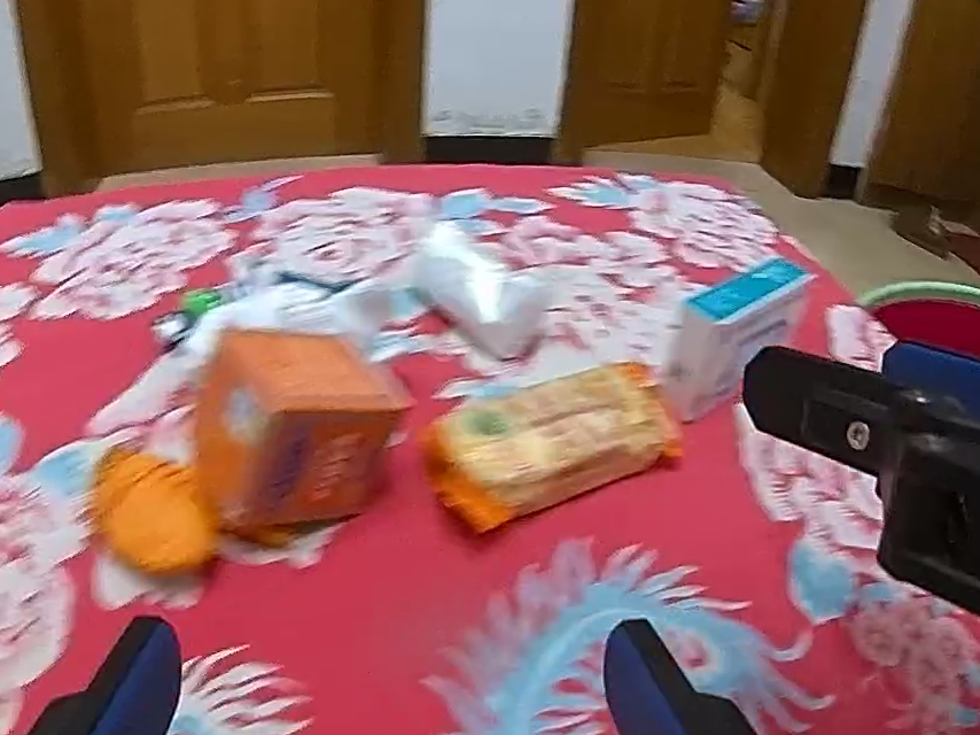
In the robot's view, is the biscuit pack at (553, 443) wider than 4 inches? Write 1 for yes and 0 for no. 0
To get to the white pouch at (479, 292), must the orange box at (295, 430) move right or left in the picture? right
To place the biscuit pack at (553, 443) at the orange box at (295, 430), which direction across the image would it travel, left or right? left
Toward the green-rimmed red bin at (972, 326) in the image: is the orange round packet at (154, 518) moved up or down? up
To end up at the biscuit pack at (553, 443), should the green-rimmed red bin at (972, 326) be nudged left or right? left
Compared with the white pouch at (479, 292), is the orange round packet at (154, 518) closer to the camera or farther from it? closer
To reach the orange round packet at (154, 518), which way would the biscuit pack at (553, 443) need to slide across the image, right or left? left
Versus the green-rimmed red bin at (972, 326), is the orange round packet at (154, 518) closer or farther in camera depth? closer
